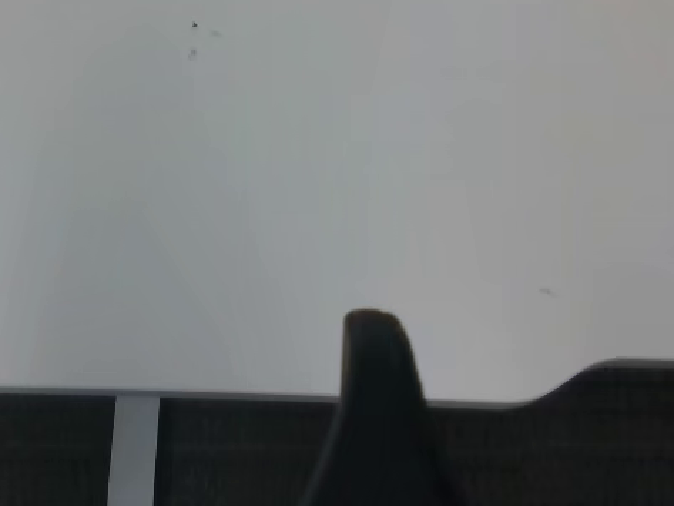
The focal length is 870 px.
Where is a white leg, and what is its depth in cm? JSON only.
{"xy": [136, 451], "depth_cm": 123.4}
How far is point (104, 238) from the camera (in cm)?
48.7
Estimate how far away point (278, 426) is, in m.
1.255
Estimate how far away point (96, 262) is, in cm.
48.1
